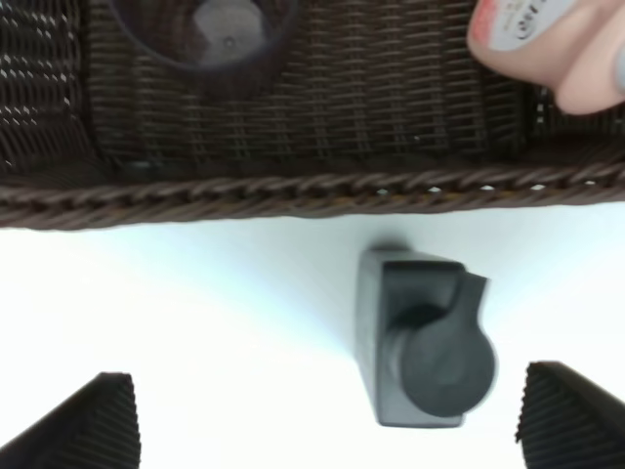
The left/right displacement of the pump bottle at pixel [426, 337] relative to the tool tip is 3.1cm right.
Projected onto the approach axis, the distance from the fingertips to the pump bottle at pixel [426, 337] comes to 5.8cm.
